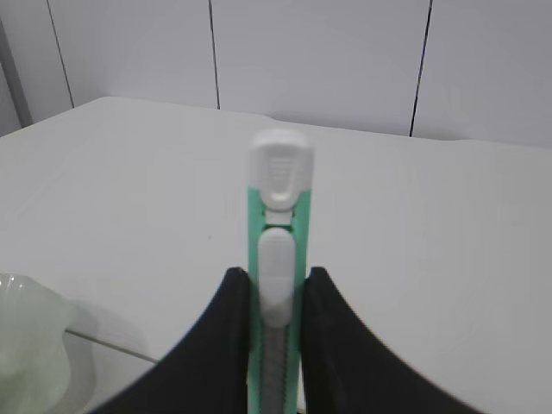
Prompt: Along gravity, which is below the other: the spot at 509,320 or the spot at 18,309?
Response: The spot at 509,320

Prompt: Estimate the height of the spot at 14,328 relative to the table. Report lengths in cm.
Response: Approx. 2.5 cm

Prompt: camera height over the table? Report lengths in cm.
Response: Approx. 28.9 cm

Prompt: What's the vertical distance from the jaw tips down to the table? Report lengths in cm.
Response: Approx. 20.8 cm

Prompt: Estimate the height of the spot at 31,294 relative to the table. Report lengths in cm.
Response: Approx. 4.8 cm

